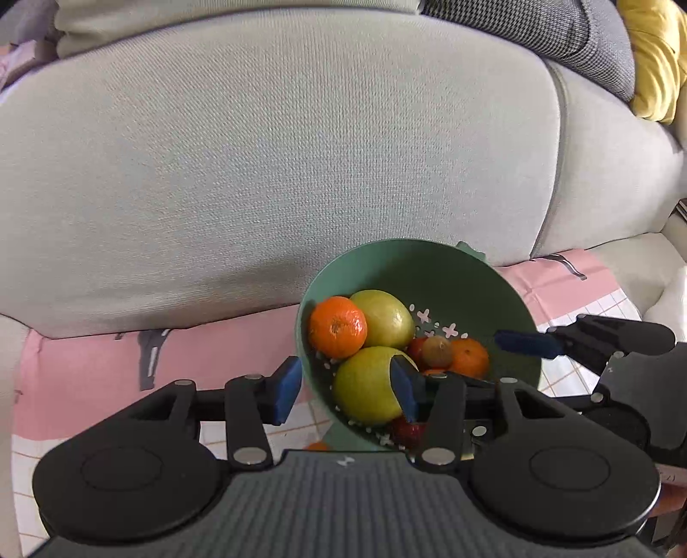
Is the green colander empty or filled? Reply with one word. Filled
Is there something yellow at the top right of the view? Yes, there is a yellow cushion or fabric at the top right.
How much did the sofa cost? The photo can't show its price.
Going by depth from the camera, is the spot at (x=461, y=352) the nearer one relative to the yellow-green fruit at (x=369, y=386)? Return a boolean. false
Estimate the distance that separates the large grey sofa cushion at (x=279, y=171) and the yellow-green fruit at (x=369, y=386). 190 mm
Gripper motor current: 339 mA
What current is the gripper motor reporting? It reports 339 mA.
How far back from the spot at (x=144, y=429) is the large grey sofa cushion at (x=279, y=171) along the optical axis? 200 mm
